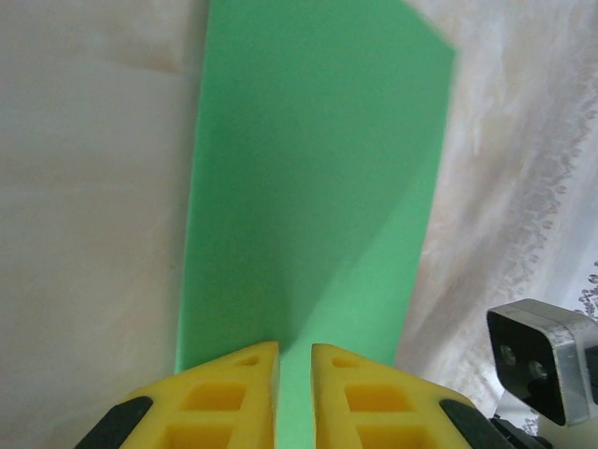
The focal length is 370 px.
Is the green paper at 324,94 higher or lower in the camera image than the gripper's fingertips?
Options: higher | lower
higher

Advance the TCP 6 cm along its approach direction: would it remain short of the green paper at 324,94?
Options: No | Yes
No

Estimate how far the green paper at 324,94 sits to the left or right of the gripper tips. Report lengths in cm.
0.7 cm right.

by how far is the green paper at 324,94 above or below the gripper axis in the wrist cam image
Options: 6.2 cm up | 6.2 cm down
6.2 cm up

